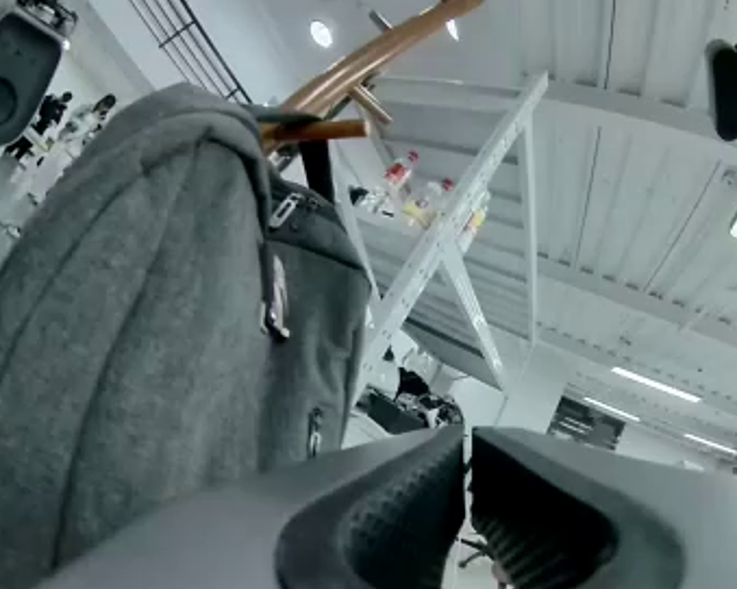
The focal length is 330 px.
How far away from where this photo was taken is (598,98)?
123.0 cm

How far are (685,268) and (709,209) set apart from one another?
674 millimetres

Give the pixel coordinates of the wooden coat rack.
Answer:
(409, 35)

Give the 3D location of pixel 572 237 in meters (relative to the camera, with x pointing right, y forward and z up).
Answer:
(1.650, 2.302, 0.467)

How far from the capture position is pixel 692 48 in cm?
70.2

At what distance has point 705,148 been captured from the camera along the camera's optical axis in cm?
92.5

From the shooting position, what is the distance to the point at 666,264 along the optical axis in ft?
5.845

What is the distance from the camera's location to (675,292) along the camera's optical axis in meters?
1.945

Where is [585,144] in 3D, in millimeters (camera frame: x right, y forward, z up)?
(1210, 1495, 889)

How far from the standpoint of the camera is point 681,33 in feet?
2.270

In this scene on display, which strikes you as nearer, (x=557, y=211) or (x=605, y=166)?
(x=605, y=166)

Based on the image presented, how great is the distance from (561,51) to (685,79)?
621 mm

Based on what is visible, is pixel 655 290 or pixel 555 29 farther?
pixel 655 290

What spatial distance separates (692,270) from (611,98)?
1.526m

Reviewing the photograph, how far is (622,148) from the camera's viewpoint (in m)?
1.354

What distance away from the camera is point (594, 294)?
2507 millimetres

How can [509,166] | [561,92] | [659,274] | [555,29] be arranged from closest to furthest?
[509,166], [555,29], [561,92], [659,274]

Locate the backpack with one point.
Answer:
[103, 372]

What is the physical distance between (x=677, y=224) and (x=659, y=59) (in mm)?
1141
